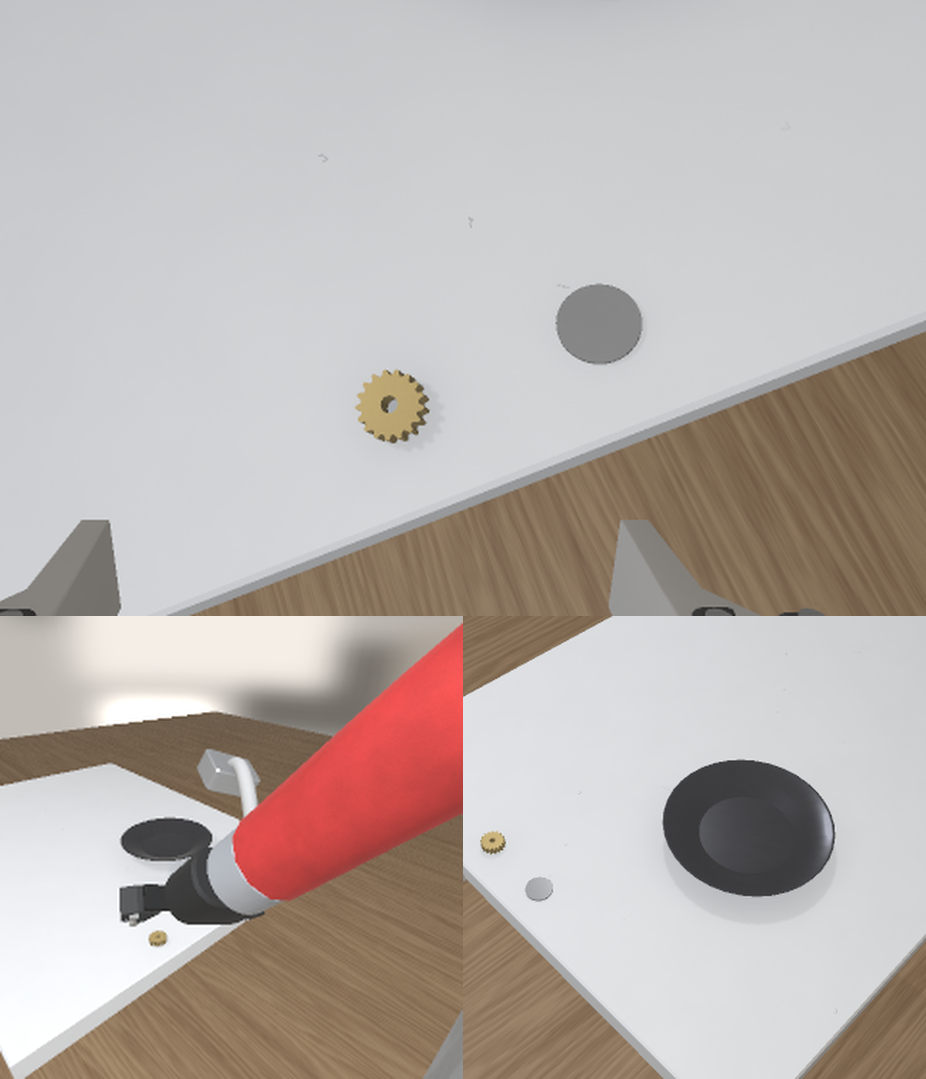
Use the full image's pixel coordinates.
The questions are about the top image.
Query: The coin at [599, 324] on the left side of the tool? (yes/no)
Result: no
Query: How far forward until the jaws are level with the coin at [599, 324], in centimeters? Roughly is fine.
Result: roughly 8cm
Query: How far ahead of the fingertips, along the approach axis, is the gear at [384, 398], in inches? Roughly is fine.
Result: roughly 3in
